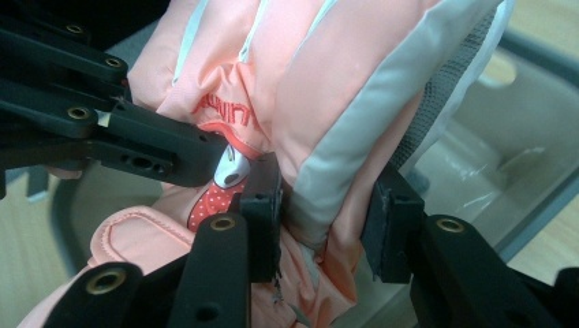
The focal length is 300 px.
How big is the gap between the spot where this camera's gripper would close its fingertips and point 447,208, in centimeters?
14.6

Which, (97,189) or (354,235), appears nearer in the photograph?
(354,235)

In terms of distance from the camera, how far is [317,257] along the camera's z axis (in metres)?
0.091

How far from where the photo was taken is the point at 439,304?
0.202 ft

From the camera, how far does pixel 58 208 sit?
0.171 meters

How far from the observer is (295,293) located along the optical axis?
8.6cm

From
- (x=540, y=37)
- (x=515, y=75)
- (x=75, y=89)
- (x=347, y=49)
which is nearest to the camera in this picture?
(x=347, y=49)

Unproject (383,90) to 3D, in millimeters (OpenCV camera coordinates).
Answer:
(20, -16, 63)

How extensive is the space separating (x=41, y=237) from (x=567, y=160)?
38.9cm

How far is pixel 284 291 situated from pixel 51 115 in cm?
8.5

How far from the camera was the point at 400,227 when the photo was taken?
0.242 feet

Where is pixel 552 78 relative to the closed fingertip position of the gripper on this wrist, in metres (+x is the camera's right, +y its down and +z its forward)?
(0.130, -0.051, 0.043)

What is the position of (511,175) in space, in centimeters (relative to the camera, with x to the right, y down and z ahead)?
(15.6, 0.8, 20.7)

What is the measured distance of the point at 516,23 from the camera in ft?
0.865

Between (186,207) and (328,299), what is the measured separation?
0.056 m

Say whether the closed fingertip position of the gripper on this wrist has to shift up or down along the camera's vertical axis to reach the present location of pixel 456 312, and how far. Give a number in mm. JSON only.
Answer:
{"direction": "down", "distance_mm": 20}

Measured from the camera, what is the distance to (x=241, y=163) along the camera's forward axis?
0.310 ft

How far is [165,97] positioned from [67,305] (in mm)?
64

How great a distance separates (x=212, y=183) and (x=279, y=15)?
0.183ft

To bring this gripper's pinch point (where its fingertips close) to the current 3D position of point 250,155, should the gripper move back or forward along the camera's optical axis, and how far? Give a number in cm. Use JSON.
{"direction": "back", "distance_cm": 1.7}

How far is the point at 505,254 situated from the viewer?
120 millimetres

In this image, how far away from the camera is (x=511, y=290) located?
51 mm

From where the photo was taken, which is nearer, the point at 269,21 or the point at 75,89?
the point at 269,21

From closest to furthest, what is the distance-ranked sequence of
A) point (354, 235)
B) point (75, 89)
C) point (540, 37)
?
point (354, 235), point (75, 89), point (540, 37)

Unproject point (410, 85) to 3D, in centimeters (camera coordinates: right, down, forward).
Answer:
(2.6, -1.7, 6.4)

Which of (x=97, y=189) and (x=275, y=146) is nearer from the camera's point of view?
(x=275, y=146)
